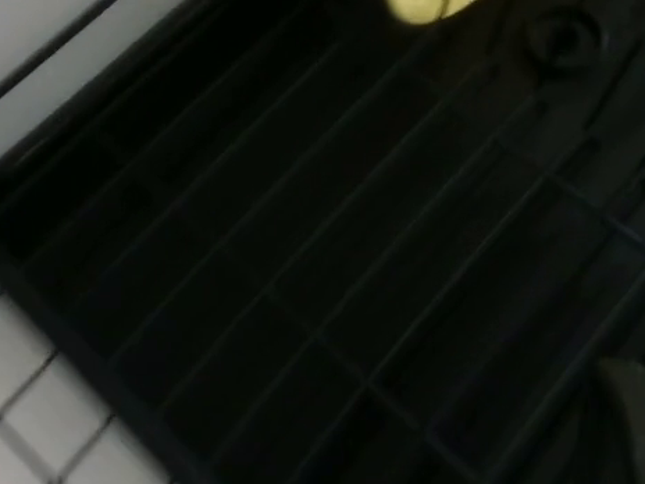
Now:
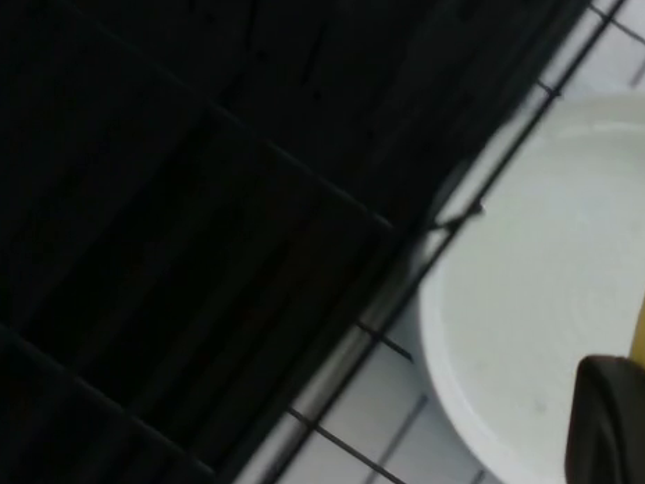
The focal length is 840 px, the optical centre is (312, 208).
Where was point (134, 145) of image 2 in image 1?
[470, 238]
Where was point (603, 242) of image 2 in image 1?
out of view
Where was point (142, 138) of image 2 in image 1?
[477, 232]
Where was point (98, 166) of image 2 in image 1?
[437, 253]
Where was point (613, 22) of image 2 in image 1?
out of view
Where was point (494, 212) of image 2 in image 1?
out of view
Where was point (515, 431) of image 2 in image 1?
out of view
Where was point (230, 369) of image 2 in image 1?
[563, 461]
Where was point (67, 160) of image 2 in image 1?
[410, 246]
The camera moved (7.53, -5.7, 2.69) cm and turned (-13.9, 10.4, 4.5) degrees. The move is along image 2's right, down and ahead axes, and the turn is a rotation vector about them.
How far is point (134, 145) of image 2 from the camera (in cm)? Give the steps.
Match in image 1: (470, 238)
Lens distortion: small
Without the rotation = (470, 238) rotated by (13.9, -10.4, -4.5) degrees = (311, 26)
Shift in x = 311 - 134 = 177 px
Pixels from centre = 311 - 312 = -1 px
Depth = (focal length × move right - pixels from centre × move ahead) / shift = (840 × 7.53 - (-1) × 2.69) / 177 = (6325.2 - (-2.69)) / 177 = 6327.89 / 177 = 35.8 cm
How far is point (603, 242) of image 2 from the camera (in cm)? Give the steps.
Match in image 1: out of view, so can't triangulate
Estimated depth ≈ 39.3 cm
